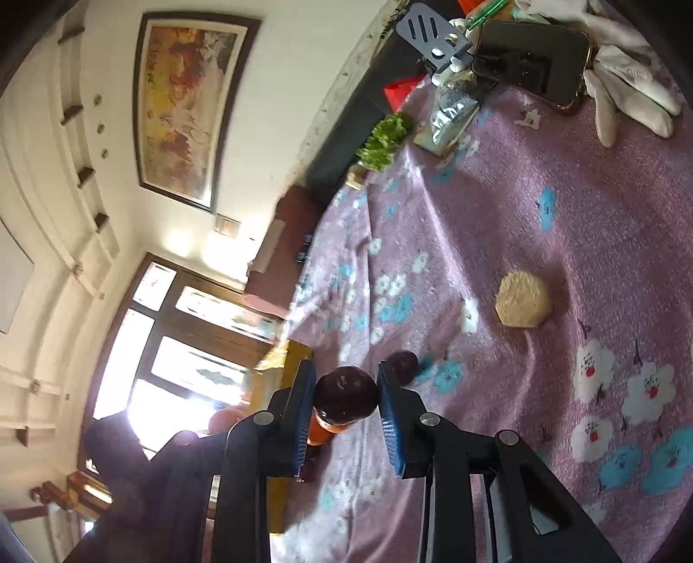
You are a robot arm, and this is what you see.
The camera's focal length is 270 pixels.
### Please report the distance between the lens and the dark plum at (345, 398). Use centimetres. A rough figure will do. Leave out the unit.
10

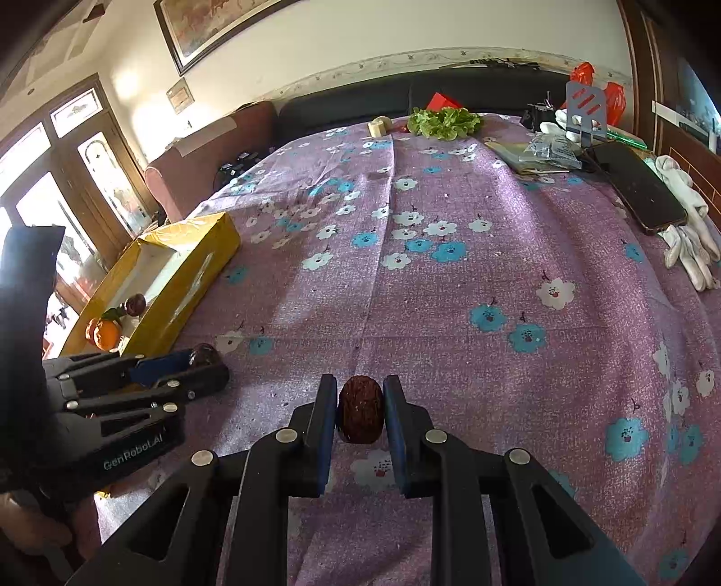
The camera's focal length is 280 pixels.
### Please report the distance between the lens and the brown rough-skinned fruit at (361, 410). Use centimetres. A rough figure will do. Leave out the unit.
10

